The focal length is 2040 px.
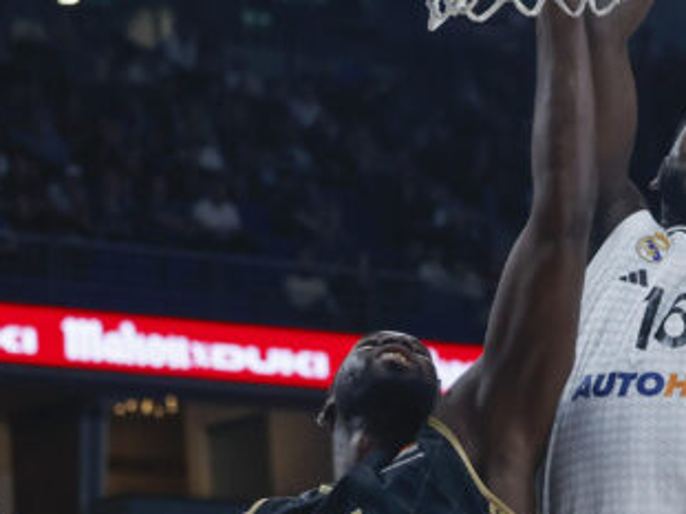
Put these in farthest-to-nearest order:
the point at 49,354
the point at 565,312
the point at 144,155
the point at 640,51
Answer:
1. the point at 640,51
2. the point at 144,155
3. the point at 49,354
4. the point at 565,312

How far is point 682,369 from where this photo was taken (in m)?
3.29

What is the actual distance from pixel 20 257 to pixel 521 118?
5990 millimetres

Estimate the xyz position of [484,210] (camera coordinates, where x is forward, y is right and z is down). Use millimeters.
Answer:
(15801, 1095, -360)

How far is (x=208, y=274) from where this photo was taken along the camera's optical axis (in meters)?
13.2

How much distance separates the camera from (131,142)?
569 inches

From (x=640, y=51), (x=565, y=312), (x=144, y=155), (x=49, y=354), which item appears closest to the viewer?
(x=565, y=312)

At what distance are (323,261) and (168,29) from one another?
3.32m

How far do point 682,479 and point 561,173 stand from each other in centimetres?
53

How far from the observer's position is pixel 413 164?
52.5ft

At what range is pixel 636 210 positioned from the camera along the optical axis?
3.57 meters

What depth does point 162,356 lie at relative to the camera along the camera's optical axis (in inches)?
480

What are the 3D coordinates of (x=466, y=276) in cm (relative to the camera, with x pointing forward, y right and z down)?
(1439, 87, 14)

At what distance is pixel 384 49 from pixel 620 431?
14.1 m

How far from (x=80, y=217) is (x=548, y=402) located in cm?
1006

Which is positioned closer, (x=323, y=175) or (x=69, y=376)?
(x=69, y=376)

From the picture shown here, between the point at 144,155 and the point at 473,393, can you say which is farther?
the point at 144,155

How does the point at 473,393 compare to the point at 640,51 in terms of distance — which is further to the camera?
the point at 640,51

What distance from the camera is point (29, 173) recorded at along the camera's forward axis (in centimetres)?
1331

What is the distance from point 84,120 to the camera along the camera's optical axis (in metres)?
14.4

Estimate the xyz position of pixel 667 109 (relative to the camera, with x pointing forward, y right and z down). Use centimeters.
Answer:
(1758, 281, -128)

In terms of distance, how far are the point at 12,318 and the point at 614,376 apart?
8.83 meters

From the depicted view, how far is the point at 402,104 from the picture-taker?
54.9ft
